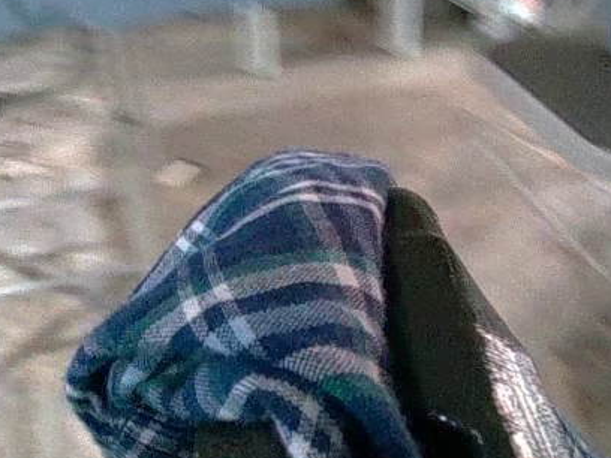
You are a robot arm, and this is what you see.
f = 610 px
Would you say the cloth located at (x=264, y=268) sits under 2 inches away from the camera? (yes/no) no
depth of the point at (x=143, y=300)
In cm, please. about 8.2 centimeters
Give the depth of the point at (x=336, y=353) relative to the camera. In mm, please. about 63 millimeters
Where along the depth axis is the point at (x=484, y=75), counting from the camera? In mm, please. about 955 millimeters
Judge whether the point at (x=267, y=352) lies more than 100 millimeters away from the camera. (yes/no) no
